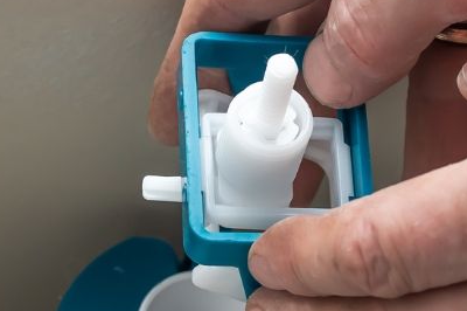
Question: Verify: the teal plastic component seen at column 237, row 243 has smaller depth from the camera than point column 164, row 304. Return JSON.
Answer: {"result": true}

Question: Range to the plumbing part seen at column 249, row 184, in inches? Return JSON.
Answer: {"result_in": 23.5}

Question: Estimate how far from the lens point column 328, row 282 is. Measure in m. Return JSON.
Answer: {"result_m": 0.571}

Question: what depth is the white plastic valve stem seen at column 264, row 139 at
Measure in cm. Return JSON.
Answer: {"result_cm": 58.9}

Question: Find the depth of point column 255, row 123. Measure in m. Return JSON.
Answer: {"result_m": 0.588}

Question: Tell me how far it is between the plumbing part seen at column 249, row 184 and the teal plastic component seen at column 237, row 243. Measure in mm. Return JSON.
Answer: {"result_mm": 21}

